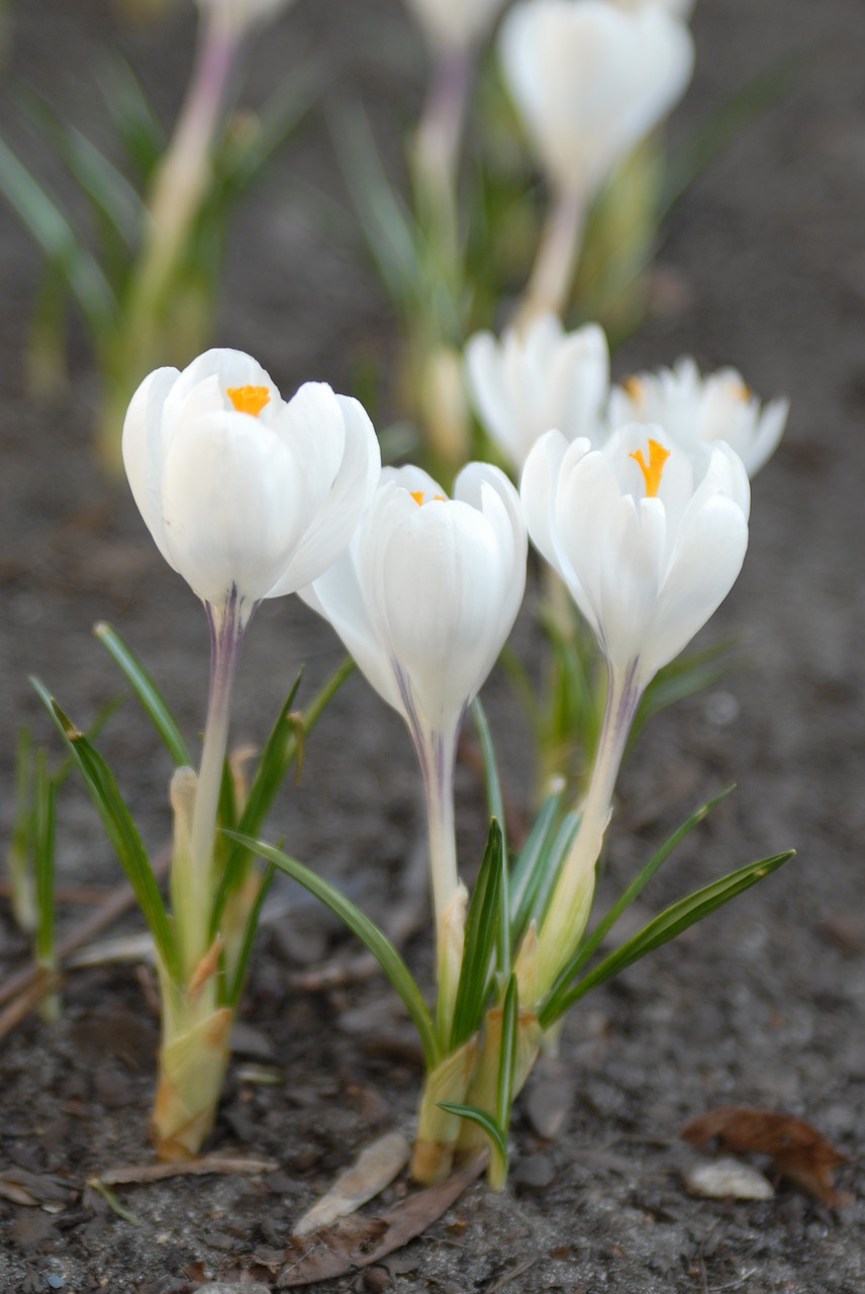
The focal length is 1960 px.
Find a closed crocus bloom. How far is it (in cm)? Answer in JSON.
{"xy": [630, 594], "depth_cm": 27.1}
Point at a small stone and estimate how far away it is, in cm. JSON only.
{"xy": [727, 1181], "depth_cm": 32.7}
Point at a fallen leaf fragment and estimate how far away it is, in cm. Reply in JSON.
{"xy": [373, 1233], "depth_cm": 30.5}
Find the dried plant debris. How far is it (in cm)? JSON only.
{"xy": [775, 1142], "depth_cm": 33.3}
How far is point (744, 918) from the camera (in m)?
0.40
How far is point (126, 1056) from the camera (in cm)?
33.9
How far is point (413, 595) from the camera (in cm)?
26.8
